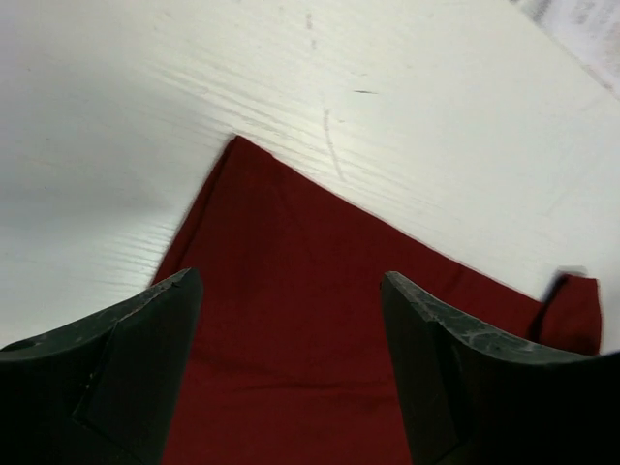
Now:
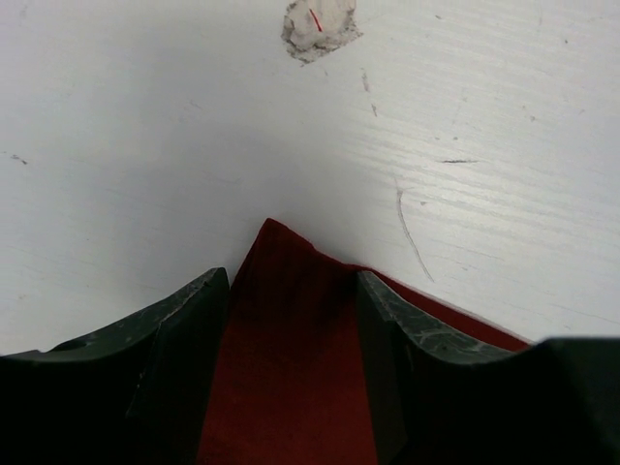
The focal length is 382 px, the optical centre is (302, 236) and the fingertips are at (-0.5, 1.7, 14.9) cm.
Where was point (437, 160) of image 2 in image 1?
[352, 89]
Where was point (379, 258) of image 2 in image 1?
[309, 162]
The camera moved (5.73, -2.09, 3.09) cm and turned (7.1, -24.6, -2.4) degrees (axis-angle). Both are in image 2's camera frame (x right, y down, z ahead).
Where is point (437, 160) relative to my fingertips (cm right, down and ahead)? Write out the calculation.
Same point in image 1: (352, 89)
Lens distortion: small
Corrected for the turn = (352, 89) rotated by (-7.1, 24.6, 2.4) degrees = (541, 128)
Disparity in x = 541 - 437 = 104 px
Pixels from centre = 541 - 302 = 239 px
Depth = (focal length * move right - pixels from centre * move ahead) / disparity = (382 * 5.73 - 239 * 3.09) / 104 = (2188.86 - 738.51) / 104 = 1450.35 / 104 = 13.9 cm
Right of the camera = (x - centre x) * depth / focal length = (437 - 302) * 13.9 / 382 = 4.9 cm
Down from the camera = (y - centre y) * depth / focal length = (160 - 236) * 13.9 / 382 = -2.8 cm
From the fingertips = (right, down, depth) - fingertips = (4.9, -2.8, 13.9) - (-0.5, 1.7, 14.9) = (5.4, -4.5, -1.0) cm
Between the fingers? no
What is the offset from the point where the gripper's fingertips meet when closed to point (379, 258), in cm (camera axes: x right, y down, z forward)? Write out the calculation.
Same point in image 1: (309, 162)
Lens distortion: small
Corrected for the turn = (309, 162) rotated by (-7.1, 24.6, 2.4) degrees = (486, 210)
Disparity in x = 486 - 379 = 107 px
Pixels from centre = 486 - 302 = 184 px
Depth = (focal length * move right - pixels from centre * move ahead) / disparity = (382 * 5.73 - 184 * 3.09) / 107 = (2188.86 - 568.56) / 107 = 1620.3 / 107 = 15.1 cm
Right of the camera = (x - centre x) * depth / focal length = (379 - 302) * 15.1 / 382 = 3.0 cm
Down from the camera = (y - centre y) * depth / focal length = (258 - 236) * 15.1 / 382 = 0.9 cm
From the fingertips = (right, down, depth) - fingertips = (3.0, 0.9, 15.1) - (-0.5, 1.7, 14.9) = (3.5, -0.8, 0.2) cm
Between the fingers? maybe
